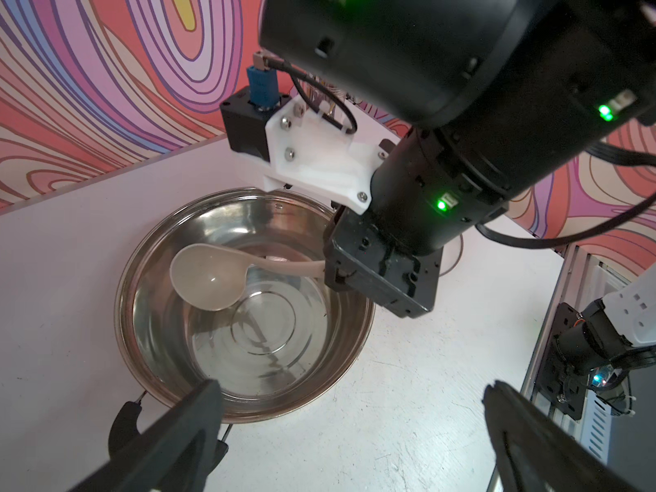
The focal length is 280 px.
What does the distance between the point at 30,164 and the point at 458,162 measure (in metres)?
0.606

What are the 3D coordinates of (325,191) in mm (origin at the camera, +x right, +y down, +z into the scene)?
(-1, -28, 153)

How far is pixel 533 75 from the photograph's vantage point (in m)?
0.084

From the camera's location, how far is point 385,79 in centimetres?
8.2

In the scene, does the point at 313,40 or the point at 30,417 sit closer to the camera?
the point at 313,40

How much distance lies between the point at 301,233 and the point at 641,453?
0.589 metres

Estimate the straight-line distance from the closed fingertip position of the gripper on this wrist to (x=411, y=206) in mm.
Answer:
84

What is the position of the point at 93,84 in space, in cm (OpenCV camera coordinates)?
(-35.1, -22.9, 44.9)

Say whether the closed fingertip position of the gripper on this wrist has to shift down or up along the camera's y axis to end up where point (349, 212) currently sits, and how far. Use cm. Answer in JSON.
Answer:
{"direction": "up", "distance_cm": 6.6}

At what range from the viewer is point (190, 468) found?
8.6 centimetres

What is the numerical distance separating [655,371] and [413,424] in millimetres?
487

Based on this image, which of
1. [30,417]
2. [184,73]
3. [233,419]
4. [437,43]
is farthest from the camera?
[184,73]

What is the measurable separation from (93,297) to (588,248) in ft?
3.081

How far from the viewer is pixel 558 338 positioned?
43.1cm

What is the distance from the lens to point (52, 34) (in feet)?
1.284

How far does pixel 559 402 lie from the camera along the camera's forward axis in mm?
384

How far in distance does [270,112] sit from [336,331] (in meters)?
0.302

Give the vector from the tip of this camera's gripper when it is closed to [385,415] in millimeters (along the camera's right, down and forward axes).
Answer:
(67, 157, 258)

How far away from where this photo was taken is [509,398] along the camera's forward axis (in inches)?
3.07

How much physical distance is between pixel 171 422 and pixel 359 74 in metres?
0.106

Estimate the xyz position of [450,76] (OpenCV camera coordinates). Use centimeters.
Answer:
(3.7, -4.7, 7.8)

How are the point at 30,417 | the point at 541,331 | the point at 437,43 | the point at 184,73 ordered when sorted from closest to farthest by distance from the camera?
1. the point at 437,43
2. the point at 30,417
3. the point at 541,331
4. the point at 184,73

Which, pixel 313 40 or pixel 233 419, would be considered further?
pixel 233 419

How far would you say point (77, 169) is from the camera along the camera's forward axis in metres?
0.498

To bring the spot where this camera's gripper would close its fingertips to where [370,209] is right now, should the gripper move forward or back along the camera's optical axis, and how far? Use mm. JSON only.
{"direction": "forward", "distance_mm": 57}

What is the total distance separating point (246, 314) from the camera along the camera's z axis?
1.330 feet

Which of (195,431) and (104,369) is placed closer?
(195,431)
